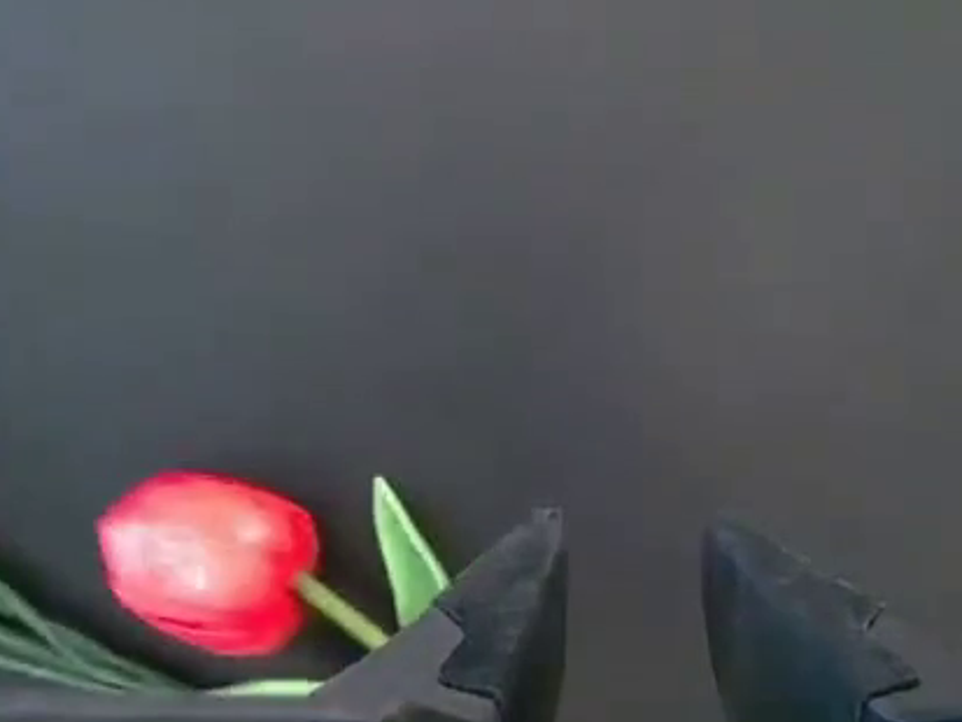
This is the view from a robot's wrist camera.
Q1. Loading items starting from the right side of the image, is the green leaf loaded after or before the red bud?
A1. before

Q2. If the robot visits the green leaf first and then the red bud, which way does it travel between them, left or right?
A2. left

